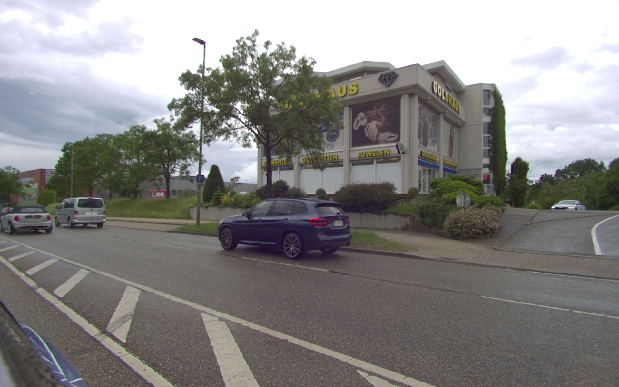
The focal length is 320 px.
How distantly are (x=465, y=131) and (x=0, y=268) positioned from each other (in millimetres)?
34776

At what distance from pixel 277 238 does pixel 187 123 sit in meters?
7.14

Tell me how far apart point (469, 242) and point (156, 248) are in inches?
423

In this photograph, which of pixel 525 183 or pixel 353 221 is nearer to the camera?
pixel 353 221

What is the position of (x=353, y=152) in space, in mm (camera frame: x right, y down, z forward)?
(3894, -3129, 25573)

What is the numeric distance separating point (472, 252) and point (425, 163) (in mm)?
16285

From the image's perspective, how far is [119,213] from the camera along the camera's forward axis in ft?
121

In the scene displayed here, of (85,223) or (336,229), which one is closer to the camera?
(336,229)

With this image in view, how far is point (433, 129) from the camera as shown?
26.9 m

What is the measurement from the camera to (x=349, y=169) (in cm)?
2585

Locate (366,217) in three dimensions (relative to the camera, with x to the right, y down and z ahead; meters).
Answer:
(1.49, 0.59, 7.78)

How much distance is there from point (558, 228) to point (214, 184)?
26.2 meters

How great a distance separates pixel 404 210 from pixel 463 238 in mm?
5278

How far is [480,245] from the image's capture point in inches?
411

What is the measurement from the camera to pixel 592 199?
6640 cm

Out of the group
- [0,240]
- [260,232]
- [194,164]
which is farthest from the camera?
[194,164]

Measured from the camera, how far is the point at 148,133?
37.1 m

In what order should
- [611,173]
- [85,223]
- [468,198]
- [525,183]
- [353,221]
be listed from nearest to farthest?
[353,221] → [468,198] → [85,223] → [525,183] → [611,173]

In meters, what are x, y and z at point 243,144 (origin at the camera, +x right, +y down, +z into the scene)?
(-3.47, -2.62, 18.31)

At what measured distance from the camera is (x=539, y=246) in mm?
9652

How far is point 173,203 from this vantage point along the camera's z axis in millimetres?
35911

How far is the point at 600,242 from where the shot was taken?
9983 mm
